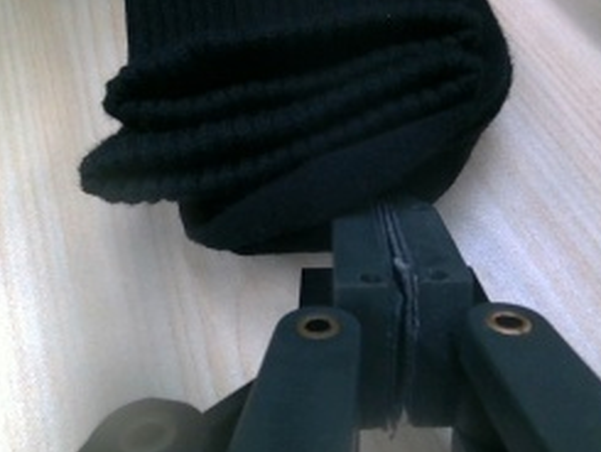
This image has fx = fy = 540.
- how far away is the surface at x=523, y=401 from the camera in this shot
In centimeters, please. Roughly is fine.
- About 5 centimeters
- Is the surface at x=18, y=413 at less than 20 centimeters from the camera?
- Yes
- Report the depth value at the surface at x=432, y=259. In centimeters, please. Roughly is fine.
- About 7 centimeters
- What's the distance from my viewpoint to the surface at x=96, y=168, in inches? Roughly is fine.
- About 4 inches
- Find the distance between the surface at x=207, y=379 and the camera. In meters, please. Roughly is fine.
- About 0.11 meters
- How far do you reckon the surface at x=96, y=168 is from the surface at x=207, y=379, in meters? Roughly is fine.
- About 0.05 meters
